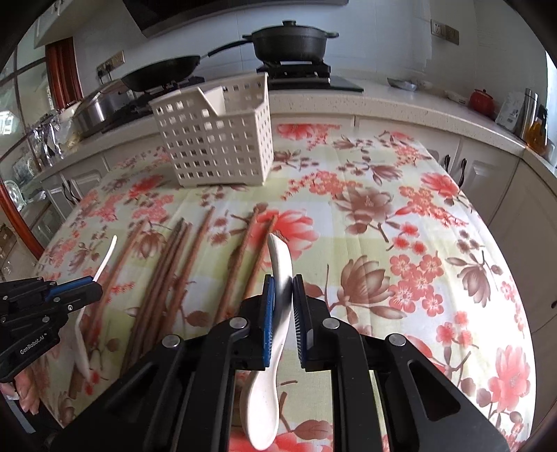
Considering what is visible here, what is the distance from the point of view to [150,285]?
0.610ft

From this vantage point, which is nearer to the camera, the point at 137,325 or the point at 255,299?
the point at 255,299

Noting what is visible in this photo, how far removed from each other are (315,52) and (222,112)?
0.424 m

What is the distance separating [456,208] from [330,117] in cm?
29.3

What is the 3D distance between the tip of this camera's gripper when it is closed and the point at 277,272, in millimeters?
19

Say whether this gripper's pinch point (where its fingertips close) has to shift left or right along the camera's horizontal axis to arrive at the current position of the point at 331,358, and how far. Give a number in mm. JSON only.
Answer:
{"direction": "right", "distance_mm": 17}

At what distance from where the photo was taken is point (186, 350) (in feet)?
0.216

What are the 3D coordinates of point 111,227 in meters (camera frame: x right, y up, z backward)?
(-0.269, 0.004, -0.267)

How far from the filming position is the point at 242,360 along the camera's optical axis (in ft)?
0.218

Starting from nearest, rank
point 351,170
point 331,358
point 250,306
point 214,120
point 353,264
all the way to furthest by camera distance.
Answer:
point 331,358 → point 250,306 → point 353,264 → point 214,120 → point 351,170

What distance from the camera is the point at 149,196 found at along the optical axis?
314 mm

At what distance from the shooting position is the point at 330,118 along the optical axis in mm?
385

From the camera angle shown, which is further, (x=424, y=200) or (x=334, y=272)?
(x=424, y=200)

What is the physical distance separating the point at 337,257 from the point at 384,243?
0.180 feet

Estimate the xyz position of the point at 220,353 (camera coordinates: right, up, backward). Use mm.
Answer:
(-20, -41, -61)

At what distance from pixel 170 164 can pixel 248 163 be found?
0.231 metres

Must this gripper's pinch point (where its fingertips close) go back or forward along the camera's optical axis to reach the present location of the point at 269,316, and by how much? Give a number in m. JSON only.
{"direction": "back", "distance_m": 0.044}

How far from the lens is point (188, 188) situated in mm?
315

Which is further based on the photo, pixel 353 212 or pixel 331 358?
pixel 353 212

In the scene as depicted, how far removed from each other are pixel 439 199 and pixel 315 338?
29.7 cm

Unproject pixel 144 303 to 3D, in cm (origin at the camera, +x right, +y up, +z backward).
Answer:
(-13.2, -7.2, -17.1)

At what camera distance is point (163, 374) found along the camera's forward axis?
0.049m

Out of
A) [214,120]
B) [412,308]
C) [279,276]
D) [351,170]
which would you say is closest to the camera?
[279,276]

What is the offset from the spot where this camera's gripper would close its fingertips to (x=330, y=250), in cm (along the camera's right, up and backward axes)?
(4.9, 1.6, -7.7)

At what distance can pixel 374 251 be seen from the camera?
20.0 cm

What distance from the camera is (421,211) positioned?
235mm

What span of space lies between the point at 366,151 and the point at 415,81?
0.715 m
